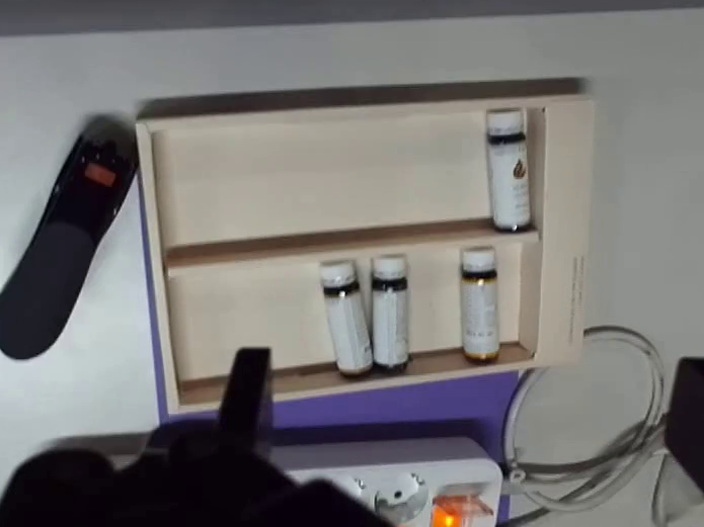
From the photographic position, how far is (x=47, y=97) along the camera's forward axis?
16.45 inches

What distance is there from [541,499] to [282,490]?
0.523 metres

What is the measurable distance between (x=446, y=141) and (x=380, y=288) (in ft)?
0.348

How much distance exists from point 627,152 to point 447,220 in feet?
0.464

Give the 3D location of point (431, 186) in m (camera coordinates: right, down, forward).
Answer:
(0.052, -0.050, 0.494)

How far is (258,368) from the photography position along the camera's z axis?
14.3 centimetres

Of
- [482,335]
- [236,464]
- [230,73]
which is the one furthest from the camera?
[482,335]

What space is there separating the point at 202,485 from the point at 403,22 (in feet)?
1.337

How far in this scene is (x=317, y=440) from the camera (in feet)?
1.689

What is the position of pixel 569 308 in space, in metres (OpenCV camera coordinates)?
(0.150, 0.031, 0.516)

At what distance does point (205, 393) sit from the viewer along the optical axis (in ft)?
1.537

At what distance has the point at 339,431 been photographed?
0.518 m

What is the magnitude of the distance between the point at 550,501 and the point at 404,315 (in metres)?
0.214

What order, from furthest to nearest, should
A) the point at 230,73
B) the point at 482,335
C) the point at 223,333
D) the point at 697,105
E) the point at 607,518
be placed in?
the point at 607,518
the point at 697,105
the point at 482,335
the point at 223,333
the point at 230,73

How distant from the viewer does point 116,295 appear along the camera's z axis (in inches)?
17.82

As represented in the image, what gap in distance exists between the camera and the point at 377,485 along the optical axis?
0.492 meters

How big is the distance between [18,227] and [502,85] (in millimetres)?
313

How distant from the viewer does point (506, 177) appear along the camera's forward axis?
1.596 ft

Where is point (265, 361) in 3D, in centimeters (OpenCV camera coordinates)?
(-1.7, 2.0, 14.7)

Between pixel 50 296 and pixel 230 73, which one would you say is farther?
pixel 230 73

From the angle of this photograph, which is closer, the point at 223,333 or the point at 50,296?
the point at 50,296

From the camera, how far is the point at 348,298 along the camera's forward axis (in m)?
0.473
